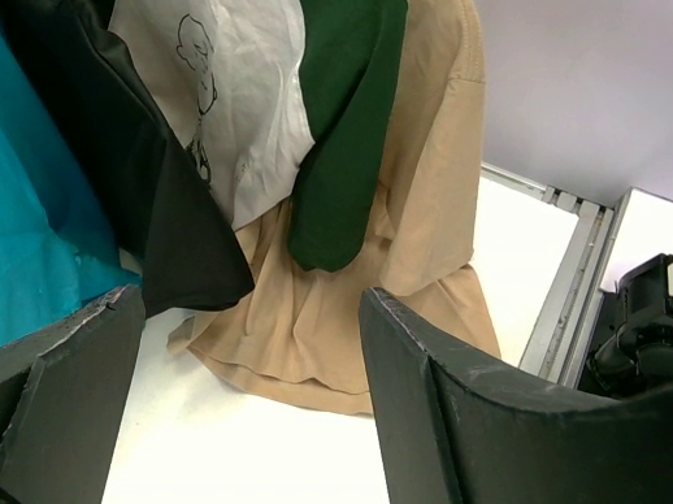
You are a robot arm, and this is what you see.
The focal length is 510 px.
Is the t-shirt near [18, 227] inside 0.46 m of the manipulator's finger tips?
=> yes
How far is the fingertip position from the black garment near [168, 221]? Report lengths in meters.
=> 0.204 m
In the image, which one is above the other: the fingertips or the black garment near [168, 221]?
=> the black garment near [168, 221]
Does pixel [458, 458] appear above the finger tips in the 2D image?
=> no
